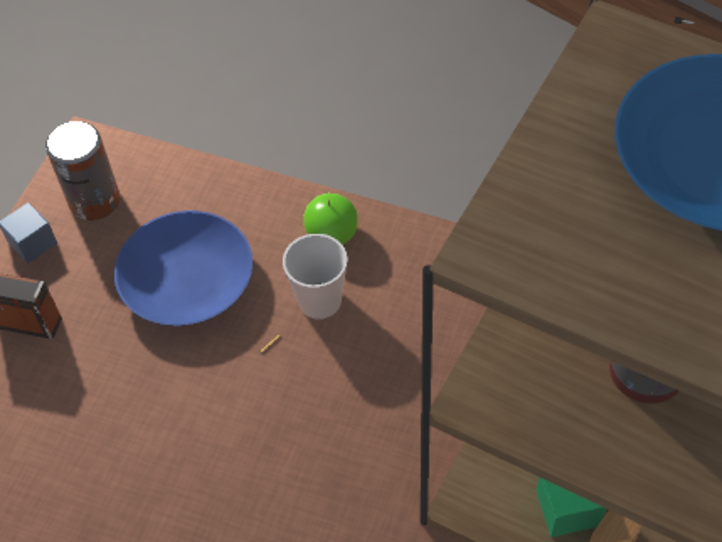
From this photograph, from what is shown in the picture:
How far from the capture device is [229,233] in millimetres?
1490

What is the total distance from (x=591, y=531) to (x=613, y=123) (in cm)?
50.4

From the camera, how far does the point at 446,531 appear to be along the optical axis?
1285 mm

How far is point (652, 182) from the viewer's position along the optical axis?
90.4 cm

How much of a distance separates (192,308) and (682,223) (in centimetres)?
71.6

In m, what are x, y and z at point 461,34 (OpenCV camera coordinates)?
(0.239, -0.559, 2.835)

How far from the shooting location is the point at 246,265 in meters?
1.46

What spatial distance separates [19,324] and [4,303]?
0.04m

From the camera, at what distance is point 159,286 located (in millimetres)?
1475

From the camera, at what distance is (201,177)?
157.1 centimetres

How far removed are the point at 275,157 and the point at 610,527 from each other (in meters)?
1.57

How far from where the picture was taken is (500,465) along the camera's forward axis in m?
1.31

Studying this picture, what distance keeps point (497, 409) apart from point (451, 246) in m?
0.24

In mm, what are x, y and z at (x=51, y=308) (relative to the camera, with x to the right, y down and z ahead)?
(-362, 44, 1422)

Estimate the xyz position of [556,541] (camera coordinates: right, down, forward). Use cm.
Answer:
(20.6, 28.6, 126.4)

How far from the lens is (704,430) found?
3.501 feet

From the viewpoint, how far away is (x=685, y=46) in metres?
1.00
